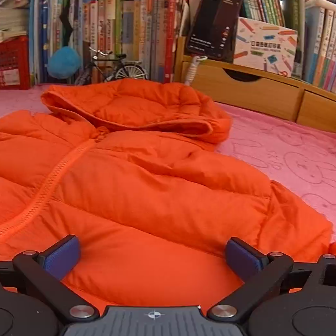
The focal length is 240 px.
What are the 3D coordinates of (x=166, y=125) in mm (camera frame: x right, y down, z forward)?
(-1, -46, 263)

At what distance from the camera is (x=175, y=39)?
1.420 ft

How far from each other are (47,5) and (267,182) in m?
0.57

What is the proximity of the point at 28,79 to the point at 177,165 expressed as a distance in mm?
530

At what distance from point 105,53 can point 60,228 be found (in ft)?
1.55

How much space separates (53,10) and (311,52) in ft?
1.85

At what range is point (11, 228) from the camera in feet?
0.45

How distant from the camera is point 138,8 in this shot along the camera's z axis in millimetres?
444

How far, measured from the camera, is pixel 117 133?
247 millimetres

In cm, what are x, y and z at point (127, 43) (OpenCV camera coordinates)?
(-9.0, -28.9, 50.7)

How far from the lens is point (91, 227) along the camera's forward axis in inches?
5.67

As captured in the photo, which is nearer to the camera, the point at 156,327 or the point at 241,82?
the point at 156,327

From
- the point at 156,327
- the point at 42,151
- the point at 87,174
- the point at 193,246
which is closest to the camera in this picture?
the point at 156,327

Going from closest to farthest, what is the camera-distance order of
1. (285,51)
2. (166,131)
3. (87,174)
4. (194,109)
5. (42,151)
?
(87,174) < (42,151) < (166,131) < (194,109) < (285,51)

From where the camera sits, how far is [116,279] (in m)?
0.12

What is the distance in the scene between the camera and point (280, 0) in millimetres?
390

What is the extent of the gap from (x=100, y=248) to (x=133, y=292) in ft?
0.11

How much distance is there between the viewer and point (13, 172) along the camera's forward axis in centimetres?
17.7

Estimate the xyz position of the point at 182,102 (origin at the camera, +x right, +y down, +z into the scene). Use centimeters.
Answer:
(2.3, -10.0, 36.5)

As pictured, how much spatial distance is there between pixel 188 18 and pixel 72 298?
530mm

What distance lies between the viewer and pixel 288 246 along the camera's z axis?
0.14 m

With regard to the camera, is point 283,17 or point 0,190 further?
point 283,17

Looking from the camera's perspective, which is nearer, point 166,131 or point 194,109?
point 166,131
